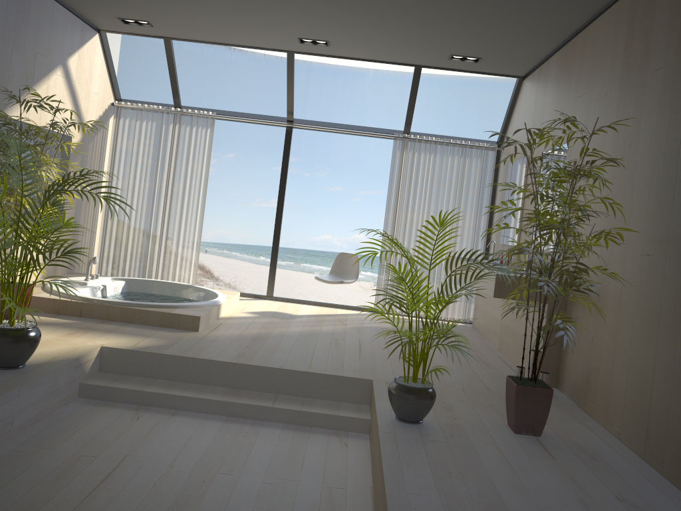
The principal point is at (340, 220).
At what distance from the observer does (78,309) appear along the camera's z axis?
4.77m

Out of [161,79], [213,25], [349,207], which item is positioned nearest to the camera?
[213,25]

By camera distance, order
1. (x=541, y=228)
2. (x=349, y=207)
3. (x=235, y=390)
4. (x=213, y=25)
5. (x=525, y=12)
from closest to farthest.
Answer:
(x=541, y=228)
(x=235, y=390)
(x=525, y=12)
(x=213, y=25)
(x=349, y=207)

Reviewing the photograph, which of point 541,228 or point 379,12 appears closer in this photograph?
point 541,228

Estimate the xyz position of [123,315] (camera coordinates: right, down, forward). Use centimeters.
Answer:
(-176, 77, 476)

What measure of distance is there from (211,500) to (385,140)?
1508cm

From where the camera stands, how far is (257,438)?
335cm

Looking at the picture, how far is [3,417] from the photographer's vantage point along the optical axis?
2.87 m

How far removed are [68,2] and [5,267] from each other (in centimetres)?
340

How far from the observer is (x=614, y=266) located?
3567 millimetres

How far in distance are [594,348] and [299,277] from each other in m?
13.8

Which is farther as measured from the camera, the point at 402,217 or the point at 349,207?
the point at 349,207

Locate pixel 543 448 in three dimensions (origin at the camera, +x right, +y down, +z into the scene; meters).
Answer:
(1.02, 1.16, 2.98)

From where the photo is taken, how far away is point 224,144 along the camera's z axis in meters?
16.7

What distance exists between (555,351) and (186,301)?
11.8 feet

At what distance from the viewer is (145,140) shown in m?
6.84

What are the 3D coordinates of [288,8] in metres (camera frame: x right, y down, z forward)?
(-0.44, -1.79, 4.98)

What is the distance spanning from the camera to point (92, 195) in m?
3.25

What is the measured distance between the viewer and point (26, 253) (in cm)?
299

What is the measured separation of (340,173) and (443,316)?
1076cm

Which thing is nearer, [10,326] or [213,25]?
[10,326]

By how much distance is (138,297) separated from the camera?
5911 millimetres

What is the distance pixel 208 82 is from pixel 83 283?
1180cm
